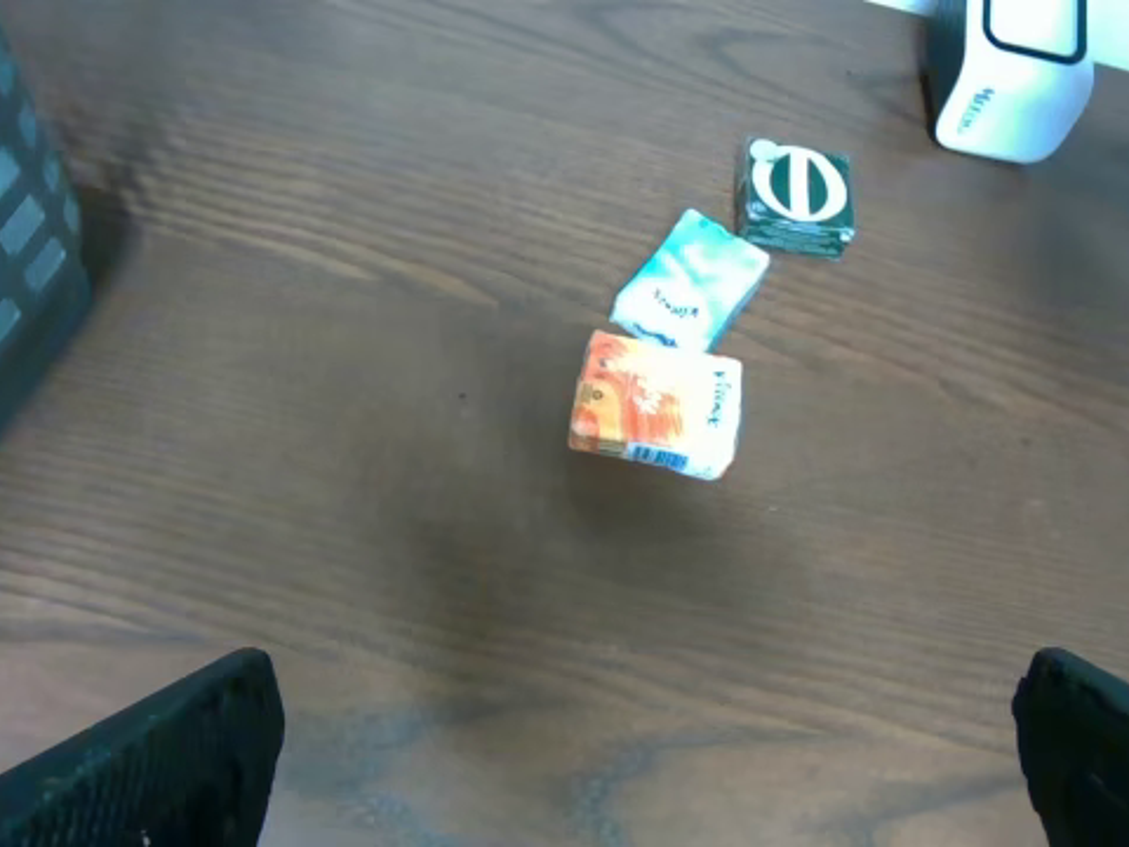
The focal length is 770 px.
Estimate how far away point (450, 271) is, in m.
0.39
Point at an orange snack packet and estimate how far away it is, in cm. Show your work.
Position in the image: (655, 415)
Opposite edges: (576, 389), (740, 423)
Size in the image = √((740 − 576)² + (423 − 389)²) = 167 px
Actual size ≈ 7.6 cm
Distance from the camera = focal length × actual size / size in the image = 770 × 7.6 / 167 = 35.0 cm
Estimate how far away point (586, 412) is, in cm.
33.8
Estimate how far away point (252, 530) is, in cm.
31.3
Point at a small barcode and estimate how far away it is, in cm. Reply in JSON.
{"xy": [671, 459], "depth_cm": 34.6}
